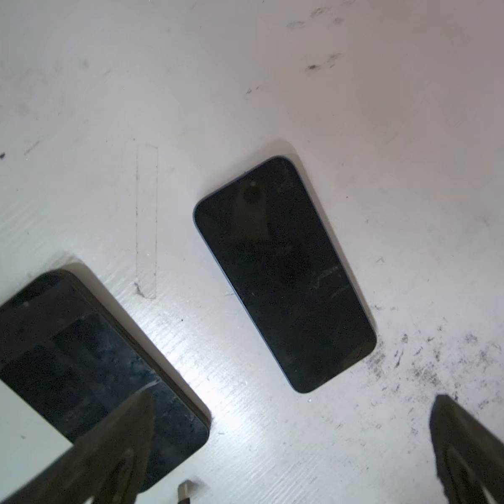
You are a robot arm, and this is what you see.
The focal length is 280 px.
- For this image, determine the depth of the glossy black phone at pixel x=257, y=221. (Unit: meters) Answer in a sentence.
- The glossy black phone at pixel x=257, y=221 sits about 0.181 m away.
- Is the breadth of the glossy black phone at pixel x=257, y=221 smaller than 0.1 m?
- yes
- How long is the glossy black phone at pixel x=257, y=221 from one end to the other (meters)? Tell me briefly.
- 0.145 m or so.
